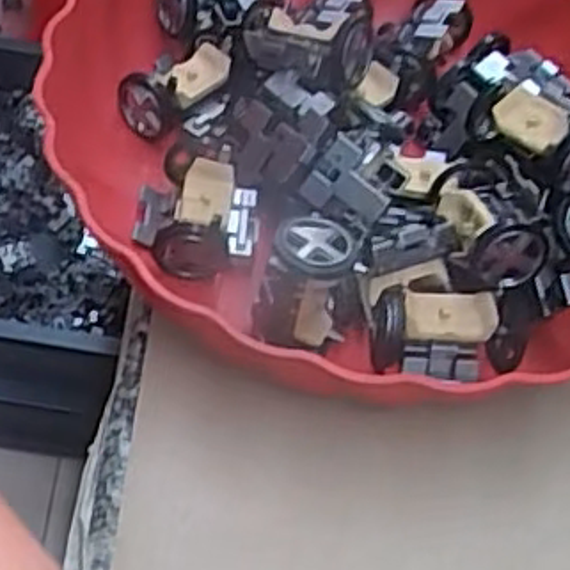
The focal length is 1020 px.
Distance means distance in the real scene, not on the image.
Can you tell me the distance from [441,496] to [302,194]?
123mm

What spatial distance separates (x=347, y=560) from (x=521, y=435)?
0.080 m

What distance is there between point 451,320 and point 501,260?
0.027 meters

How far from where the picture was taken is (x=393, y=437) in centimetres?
34.8

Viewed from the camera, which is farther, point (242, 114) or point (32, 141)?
point (32, 141)

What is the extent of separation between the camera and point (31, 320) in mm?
995

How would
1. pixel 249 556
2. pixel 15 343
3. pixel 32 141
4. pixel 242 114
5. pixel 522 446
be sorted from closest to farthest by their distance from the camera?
pixel 249 556 < pixel 522 446 < pixel 242 114 < pixel 15 343 < pixel 32 141

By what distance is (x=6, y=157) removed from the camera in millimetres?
1242

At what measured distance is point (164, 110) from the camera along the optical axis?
408 millimetres

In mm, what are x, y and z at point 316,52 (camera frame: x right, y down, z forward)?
(12, -89, 402)

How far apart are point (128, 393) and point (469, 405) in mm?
118

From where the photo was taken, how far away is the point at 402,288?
360 millimetres

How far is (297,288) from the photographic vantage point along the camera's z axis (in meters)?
0.343

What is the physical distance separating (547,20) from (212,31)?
14.9 centimetres

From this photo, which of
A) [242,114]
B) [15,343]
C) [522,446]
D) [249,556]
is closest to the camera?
[249,556]

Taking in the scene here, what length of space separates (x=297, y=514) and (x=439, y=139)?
7.19 inches

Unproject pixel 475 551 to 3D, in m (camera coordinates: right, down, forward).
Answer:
(0.061, 0.087, 0.331)

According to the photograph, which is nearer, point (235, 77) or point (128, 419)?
point (128, 419)

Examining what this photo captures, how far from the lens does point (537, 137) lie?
1.287 ft

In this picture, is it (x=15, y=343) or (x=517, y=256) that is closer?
(x=517, y=256)

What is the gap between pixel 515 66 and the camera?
43.6 centimetres

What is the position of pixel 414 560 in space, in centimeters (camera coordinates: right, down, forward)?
(4.1, 8.8, 32.5)

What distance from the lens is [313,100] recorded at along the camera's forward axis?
1.284ft
